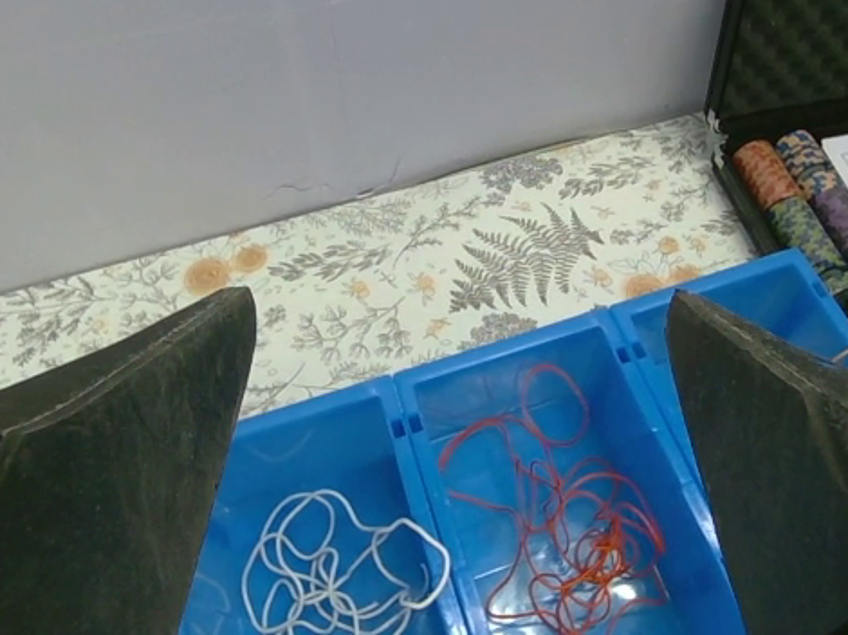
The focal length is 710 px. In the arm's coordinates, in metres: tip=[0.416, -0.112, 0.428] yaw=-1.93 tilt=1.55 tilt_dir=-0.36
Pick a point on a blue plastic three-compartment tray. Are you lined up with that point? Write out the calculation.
Blue plastic three-compartment tray: pixel (367, 441)
Spot straight below the gripper: (459, 592)
Offset right in the picture ≈ -0.064 m
Offset up in the picture ≈ 0.104 m
Picture right, in the arm's axes = (cos(yaw), sin(yaw)) = (cos(-1.93), sin(-1.93)) = (-0.352, -0.936)
Picture up, in the arm's axes = (-sin(yaw), cos(yaw)) = (0.936, -0.352)
Move = offset right × picture right + offset up × picture up = -0.064 × (-0.352, -0.936) + 0.104 × (0.936, -0.352) = (0.120, 0.023) m
New position = tip + move = (0.416, -0.112) + (0.120, 0.023) = (0.536, -0.089) m
Distance to move = √(0.120² + 0.023²) = 0.122 m
Lined up (within 0.02 m)? 0.122 ≥ 0.02, so no
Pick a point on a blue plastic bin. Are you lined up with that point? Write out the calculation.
Blue plastic bin: pixel (464, 388)
Spot straight below the gripper: (459, 592)
Offset right in the picture ≈ 0.003 m
Offset up in the picture ≈ 0.131 m
Picture right, in the arm's axes = (cos(yaw), sin(yaw)) = (cos(-1.93), sin(-1.93)) = (-0.352, -0.936)
Picture up, in the arm's axes = (-sin(yaw), cos(yaw)) = (0.936, -0.352)
Move = offset right × picture right + offset up × picture up = 0.003 × (-0.352, -0.936) + 0.131 × (0.936, -0.352) = (0.122, -0.049) m
New position = tip + move = (0.416, -0.112) + (0.122, -0.049) = (0.538, -0.161) m
Distance to move = √(0.122² + (-0.049)²) = 0.131 m
Lined up (within 0.02 m)? 0.131 ≥ 0.02, so no
